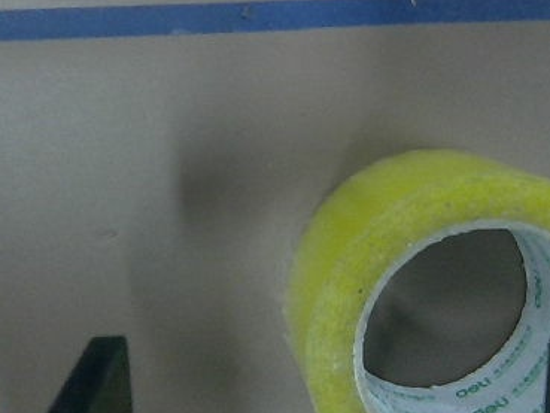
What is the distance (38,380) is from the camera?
0.746 feet

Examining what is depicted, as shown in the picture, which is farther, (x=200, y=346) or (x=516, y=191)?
(x=200, y=346)

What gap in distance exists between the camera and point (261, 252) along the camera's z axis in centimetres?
23.0

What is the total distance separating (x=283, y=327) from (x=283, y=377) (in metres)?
0.02

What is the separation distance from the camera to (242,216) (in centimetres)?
22.7

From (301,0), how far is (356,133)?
4.6cm

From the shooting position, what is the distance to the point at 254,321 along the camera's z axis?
0.23m

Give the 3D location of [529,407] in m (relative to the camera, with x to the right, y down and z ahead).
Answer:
(0.079, 0.063, 0.216)

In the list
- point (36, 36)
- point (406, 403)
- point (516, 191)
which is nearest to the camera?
point (516, 191)

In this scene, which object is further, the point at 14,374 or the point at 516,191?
the point at 14,374

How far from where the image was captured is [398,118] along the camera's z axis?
0.23m

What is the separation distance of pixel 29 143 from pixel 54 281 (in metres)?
0.04

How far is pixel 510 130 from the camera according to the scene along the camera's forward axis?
234 mm

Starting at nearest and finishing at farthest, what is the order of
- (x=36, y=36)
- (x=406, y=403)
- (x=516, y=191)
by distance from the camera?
1. (x=516, y=191)
2. (x=36, y=36)
3. (x=406, y=403)

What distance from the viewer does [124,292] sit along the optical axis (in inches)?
8.90

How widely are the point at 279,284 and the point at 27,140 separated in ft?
0.30

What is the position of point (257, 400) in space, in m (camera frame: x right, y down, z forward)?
(-0.006, 0.066, 0.238)

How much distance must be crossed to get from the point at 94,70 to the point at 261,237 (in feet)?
0.25

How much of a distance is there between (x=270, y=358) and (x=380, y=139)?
0.08 m

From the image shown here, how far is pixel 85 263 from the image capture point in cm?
22.3

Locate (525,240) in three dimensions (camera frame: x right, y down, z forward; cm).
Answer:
(8.3, 1.1, 22.8)

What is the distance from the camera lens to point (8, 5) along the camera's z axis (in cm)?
20.7

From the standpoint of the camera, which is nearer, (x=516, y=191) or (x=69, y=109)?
(x=516, y=191)
